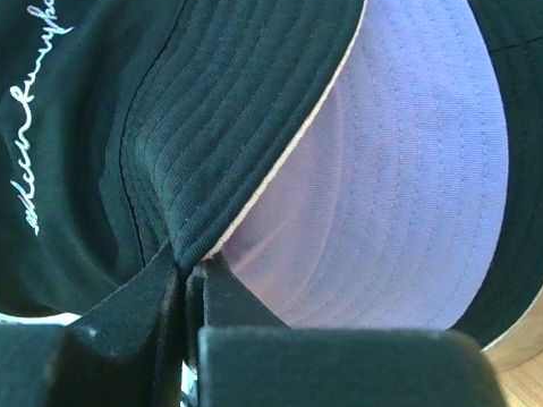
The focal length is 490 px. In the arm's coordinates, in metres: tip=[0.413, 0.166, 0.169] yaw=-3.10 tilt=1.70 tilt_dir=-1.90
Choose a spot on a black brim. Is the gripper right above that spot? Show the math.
Black brim: at (240, 77)
Spot straight below the gripper: (444, 319)
Gap right in the image ≈ 0.050 m, ignoring height (the point only appears left of the landing spot because of the viewpoint)
Gap up in the image ≈ 0.011 m
Image right, in the arm's axes = (cos(yaw), sin(yaw)) = (cos(-3.10), sin(-3.10)) = (-0.999, -0.042)
Image up, in the arm's axes = (-sin(yaw), cos(yaw)) = (0.042, -0.999)
Move = gap right * image right + gap up * image up = 0.050 * (-0.999, -0.042) + 0.011 * (0.042, -0.999) = (-0.049, -0.013) m
Target = tip + move = (0.413, 0.166) + (-0.049, -0.013) = (0.364, 0.153) m
Length of the move = sqrt((-0.049)^2 + (-0.013)^2) = 0.051 m
Lined up (within 0.02 m)? 0.051 >= 0.02, so no
